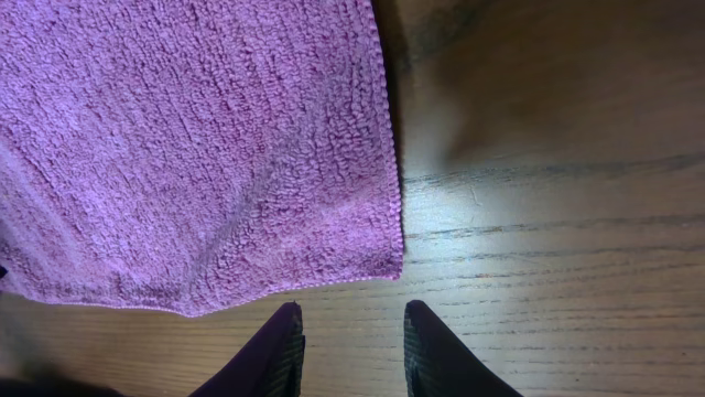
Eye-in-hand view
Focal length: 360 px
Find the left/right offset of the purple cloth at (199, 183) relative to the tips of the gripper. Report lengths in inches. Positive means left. 2.4
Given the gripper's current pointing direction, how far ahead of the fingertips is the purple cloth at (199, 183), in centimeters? 6.3
